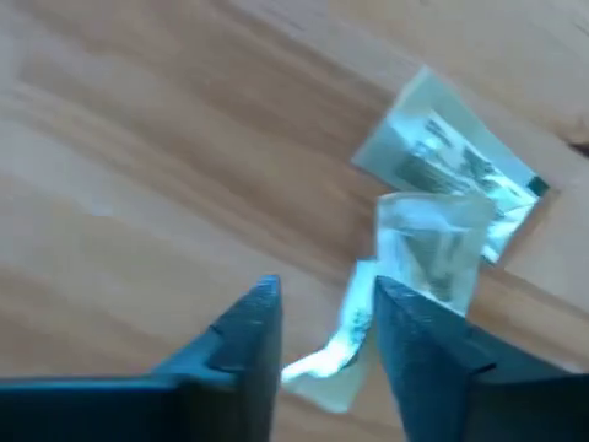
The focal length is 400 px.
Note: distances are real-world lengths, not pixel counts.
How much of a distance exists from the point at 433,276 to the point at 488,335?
0.055 metres

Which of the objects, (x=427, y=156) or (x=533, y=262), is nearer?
(x=427, y=156)

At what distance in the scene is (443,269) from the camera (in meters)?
0.125

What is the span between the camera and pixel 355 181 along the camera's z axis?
0.441 ft

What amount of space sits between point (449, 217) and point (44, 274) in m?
0.139

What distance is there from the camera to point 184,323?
0.150 m

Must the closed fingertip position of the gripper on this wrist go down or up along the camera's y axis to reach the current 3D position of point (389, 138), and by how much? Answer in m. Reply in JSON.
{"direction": "up", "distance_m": 0.045}

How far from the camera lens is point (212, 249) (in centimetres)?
14.1

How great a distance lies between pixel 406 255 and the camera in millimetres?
123

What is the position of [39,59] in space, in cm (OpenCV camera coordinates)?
(-7.7, -4.9, 11.9)

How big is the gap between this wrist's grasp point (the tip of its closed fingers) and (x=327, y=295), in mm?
40

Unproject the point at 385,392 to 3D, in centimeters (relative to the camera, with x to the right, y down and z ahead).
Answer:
(3.8, 7.1, 16.4)

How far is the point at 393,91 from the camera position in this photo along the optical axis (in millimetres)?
126

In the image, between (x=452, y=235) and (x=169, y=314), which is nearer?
(x=452, y=235)

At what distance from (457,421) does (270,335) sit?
0.119 ft

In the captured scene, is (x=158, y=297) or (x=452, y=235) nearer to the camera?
(x=452, y=235)

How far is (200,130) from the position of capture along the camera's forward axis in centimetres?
12.8

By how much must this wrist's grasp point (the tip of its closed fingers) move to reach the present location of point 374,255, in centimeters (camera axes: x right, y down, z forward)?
(1.8, -0.7, 3.4)

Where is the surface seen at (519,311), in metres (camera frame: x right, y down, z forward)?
(0.087, 0.035, 0.153)

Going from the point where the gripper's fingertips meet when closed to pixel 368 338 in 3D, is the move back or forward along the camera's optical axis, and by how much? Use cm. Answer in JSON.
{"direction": "forward", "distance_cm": 2.1}

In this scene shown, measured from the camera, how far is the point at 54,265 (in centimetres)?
14.0

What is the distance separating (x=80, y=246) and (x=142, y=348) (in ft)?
0.149

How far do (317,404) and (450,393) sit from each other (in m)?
0.110

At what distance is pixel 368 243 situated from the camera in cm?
14.2

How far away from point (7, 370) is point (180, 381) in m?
0.161
